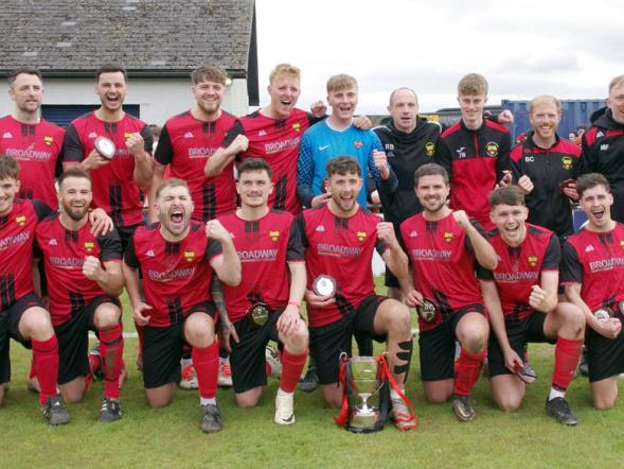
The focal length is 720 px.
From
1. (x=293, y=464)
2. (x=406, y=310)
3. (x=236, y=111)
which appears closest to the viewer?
(x=293, y=464)

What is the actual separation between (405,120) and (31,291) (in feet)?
9.73

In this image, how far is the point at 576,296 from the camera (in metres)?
4.74

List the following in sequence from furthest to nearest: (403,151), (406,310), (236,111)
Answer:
1. (236,111)
2. (403,151)
3. (406,310)

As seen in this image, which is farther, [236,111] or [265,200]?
[236,111]

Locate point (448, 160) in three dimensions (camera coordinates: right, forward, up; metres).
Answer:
(1.06, 5.57, 0.57)

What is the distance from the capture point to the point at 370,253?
496 cm

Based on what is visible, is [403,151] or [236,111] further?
[236,111]

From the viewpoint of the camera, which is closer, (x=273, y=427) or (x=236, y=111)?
(x=273, y=427)

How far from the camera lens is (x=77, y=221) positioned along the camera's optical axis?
493 cm

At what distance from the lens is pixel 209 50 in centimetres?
1889

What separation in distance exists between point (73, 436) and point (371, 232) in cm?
227

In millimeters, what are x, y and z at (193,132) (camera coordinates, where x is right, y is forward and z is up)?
(-881, 5390, 760)

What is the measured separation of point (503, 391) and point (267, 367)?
1.85 metres

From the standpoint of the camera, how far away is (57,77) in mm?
18311

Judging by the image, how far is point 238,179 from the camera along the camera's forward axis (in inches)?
192

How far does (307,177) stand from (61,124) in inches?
570

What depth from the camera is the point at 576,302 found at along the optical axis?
4707mm

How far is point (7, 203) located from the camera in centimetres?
486

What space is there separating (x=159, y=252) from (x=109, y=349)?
0.71 m

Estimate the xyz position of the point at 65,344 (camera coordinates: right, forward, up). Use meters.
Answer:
(-1.72, 5.08, -0.76)

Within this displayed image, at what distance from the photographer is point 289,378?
4.62 meters

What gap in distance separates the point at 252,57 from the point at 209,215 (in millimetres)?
22945
